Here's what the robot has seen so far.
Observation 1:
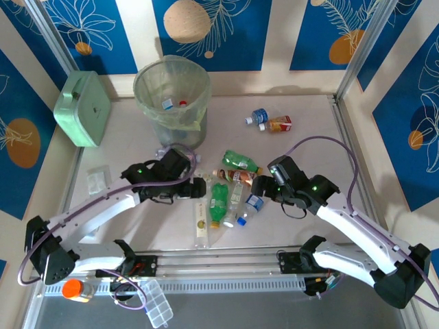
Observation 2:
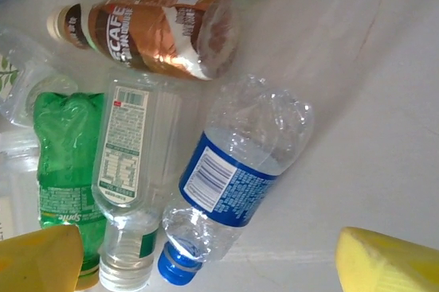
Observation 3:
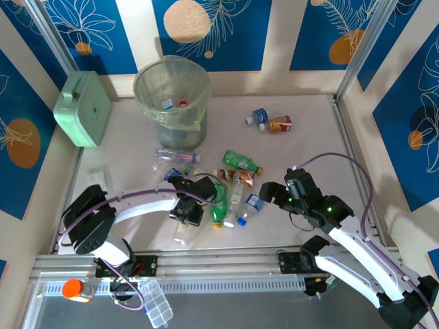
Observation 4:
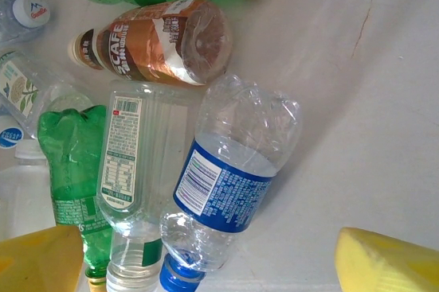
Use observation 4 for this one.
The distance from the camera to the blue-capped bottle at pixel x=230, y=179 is 178 millimetres.
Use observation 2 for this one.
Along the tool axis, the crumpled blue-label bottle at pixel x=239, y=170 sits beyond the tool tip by 83 millimetres.
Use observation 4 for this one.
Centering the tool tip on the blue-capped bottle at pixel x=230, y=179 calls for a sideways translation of 13 millimetres to the right.
